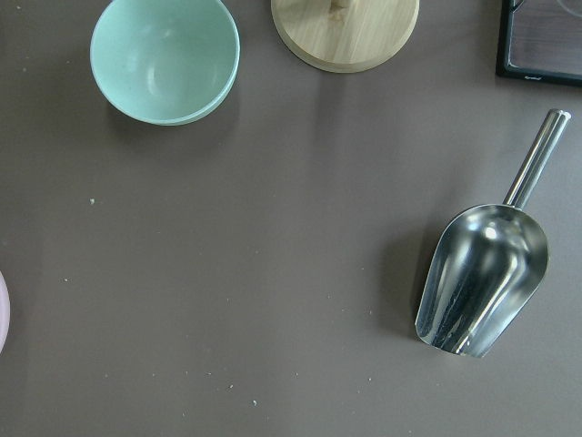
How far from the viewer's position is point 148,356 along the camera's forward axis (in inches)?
16.23

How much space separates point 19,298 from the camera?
41.8 cm

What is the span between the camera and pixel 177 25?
414mm

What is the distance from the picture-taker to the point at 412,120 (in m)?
0.43

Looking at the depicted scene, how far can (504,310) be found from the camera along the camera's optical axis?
0.38m

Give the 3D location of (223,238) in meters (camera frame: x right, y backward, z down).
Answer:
(-0.069, -0.420, 0.021)

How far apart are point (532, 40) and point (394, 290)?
0.946 ft

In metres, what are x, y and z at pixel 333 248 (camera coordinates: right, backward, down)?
(0.041, -0.418, 0.031)

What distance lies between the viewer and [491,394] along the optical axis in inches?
15.93

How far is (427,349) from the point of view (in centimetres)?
40.9

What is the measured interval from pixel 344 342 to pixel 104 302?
0.24m

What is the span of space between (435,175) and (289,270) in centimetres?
17.4

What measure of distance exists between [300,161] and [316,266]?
0.11 m

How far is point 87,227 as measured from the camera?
1.386ft

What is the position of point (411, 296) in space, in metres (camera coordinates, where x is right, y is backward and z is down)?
(0.117, -0.412, 0.078)

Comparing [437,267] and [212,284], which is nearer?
[437,267]

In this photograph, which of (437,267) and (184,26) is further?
(184,26)

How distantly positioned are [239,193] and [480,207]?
0.743ft

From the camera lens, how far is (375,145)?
1.394 feet

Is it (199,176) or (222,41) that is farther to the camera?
(199,176)

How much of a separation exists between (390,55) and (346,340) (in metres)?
0.29
